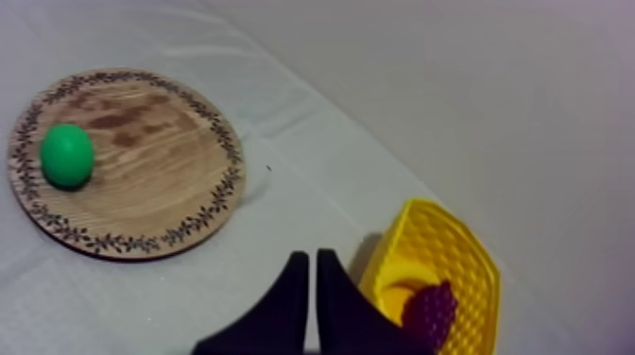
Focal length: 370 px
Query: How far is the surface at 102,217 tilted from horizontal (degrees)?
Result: 8 degrees
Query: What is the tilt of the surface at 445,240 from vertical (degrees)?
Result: 0 degrees
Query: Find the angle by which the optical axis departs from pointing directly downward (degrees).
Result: 50 degrees
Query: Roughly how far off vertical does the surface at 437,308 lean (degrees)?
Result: 75 degrees
